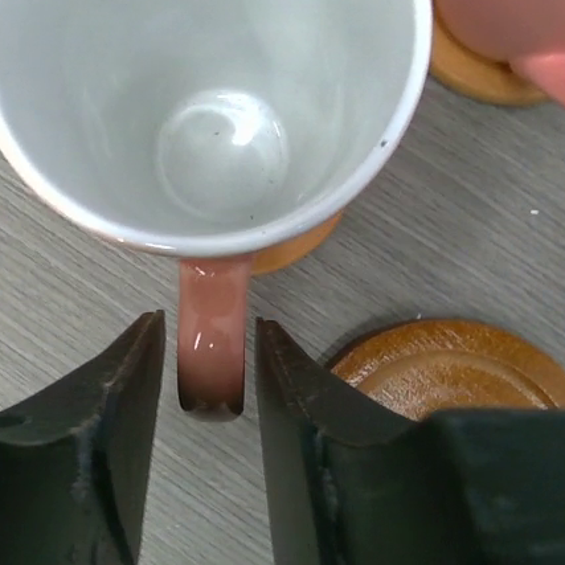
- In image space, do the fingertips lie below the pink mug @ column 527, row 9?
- Yes.
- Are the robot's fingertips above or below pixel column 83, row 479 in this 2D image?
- Above.
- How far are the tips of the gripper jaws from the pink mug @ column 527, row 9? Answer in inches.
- Approximately 5.1 in.
